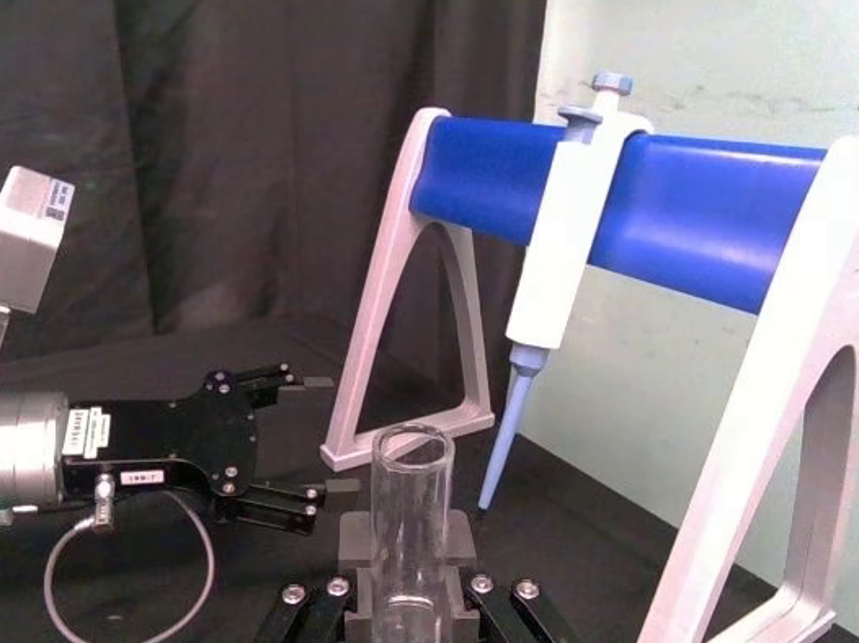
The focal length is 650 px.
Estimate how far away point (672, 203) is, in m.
0.299
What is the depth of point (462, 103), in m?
0.798
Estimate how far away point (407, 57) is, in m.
0.772
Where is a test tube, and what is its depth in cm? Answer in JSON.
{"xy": [415, 552], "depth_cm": 14.1}
